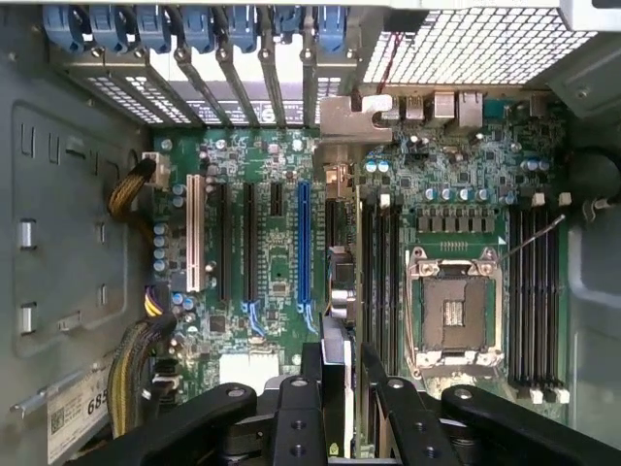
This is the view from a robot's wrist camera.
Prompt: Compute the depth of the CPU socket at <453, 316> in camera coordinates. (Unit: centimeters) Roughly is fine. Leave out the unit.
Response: 29

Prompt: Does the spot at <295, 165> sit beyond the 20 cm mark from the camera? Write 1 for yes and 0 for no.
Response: 1

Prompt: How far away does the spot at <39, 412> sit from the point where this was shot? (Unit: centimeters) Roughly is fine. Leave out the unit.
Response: 18

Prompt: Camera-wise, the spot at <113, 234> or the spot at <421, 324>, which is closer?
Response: spot at <113, 234>

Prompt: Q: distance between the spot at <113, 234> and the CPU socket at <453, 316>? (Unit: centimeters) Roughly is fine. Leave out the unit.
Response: 25

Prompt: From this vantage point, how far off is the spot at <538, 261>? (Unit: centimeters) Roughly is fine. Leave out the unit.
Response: 29

